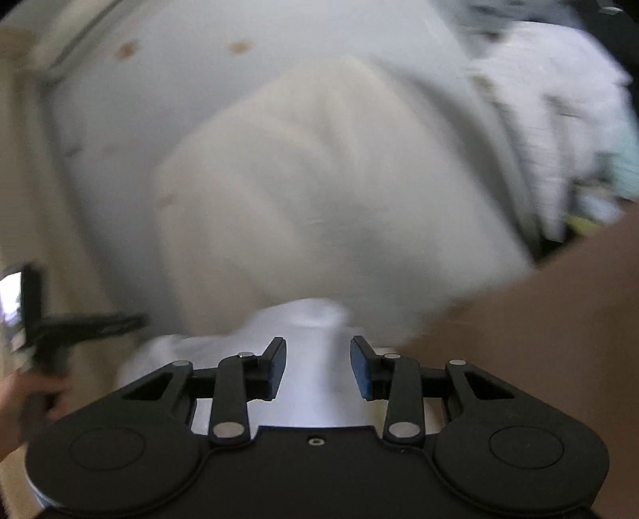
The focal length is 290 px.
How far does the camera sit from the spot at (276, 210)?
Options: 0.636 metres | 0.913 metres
0.636 metres

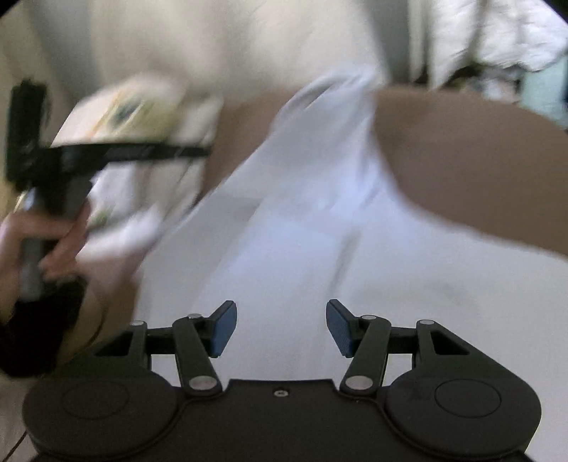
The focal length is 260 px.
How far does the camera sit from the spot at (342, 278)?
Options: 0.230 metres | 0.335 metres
0.230 metres

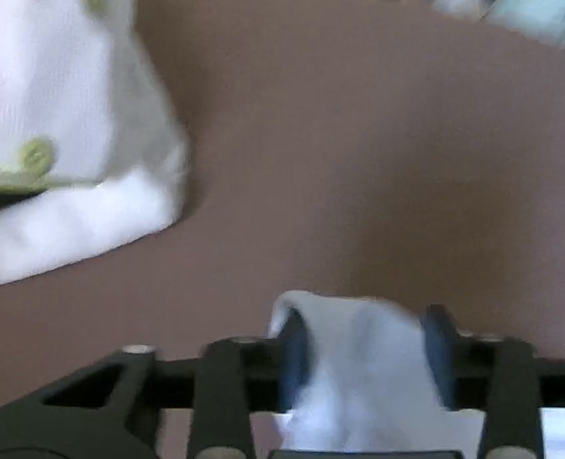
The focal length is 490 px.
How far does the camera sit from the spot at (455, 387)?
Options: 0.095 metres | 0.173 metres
0.095 metres

